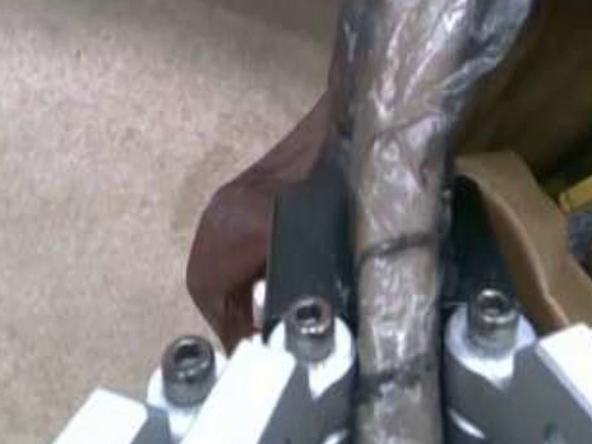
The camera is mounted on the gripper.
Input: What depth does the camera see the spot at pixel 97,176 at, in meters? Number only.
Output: 0.502
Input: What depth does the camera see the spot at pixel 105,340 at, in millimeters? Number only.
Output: 443
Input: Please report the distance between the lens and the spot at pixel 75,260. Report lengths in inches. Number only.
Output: 18.4
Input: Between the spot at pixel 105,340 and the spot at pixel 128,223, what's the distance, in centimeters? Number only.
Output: 7.4
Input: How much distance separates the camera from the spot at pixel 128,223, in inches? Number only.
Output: 19.1
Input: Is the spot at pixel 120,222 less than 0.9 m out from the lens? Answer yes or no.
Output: yes
